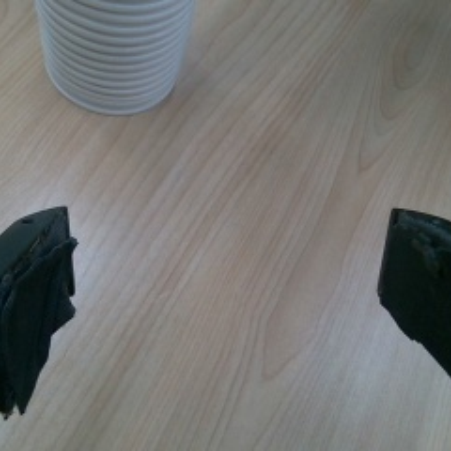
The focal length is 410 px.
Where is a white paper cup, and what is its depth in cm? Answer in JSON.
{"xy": [115, 42], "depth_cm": 17.0}
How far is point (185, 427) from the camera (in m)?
0.16
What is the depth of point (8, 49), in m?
0.21
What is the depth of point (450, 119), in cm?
25.9
